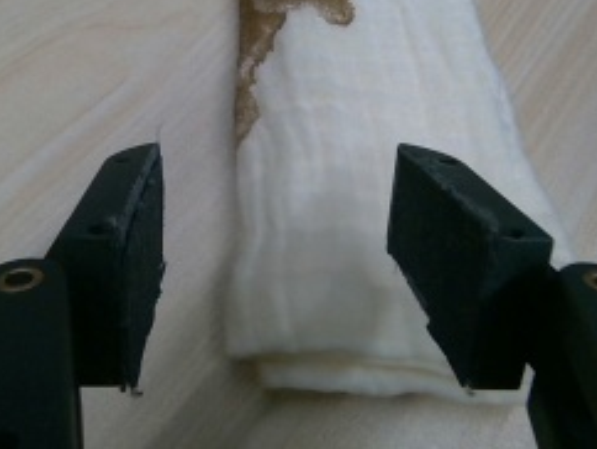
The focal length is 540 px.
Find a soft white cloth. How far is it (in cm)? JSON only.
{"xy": [371, 77], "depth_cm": 16.5}
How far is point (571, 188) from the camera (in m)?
0.150
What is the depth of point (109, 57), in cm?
16.5
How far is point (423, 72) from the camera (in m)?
0.167
